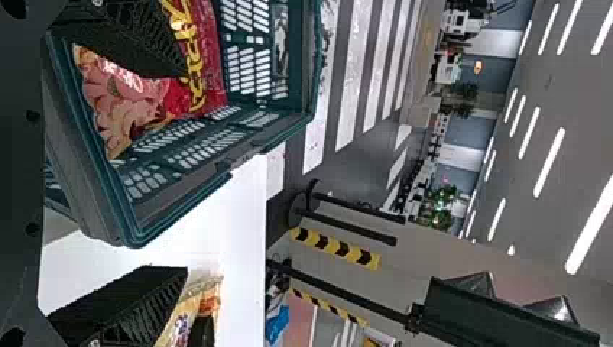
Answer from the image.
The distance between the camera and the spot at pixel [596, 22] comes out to 5.04m.
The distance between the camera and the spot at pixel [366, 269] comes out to 2.56m.
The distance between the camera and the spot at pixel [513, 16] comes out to 11.43m.
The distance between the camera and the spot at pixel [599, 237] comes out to 3.19m.
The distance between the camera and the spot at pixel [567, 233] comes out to 3.94m.
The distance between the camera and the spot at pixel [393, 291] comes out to 2.49m.
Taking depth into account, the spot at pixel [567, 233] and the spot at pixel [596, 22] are 3.65m apart.
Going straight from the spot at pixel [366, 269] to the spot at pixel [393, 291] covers 0.27m.
